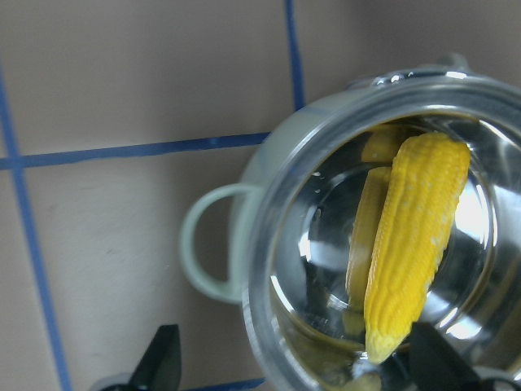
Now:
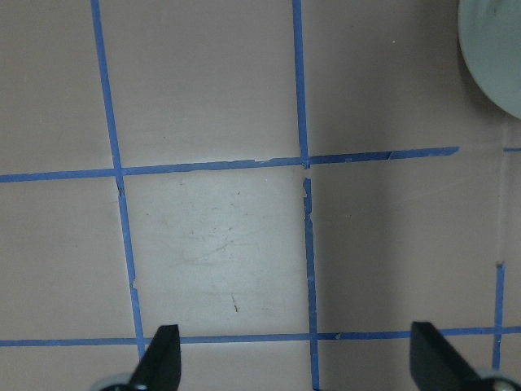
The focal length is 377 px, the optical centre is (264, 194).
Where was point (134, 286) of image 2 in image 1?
out of view
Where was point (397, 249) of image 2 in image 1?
out of view
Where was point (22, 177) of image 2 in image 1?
out of view
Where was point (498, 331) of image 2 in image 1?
out of view
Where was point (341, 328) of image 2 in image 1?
out of view
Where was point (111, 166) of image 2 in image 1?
out of view
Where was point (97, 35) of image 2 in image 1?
out of view
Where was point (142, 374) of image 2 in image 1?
on the gripper
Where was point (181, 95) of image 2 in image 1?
out of view
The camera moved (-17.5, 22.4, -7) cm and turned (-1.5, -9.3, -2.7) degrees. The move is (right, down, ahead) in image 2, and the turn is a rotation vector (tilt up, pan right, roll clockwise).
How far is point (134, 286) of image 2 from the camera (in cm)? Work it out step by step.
Match in image 1: out of view, so can't triangulate
Depth by eye: about 51.1 cm
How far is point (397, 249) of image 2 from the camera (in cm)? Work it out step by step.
Match in image 1: out of view, so can't triangulate
Depth by eye: about 48.0 cm
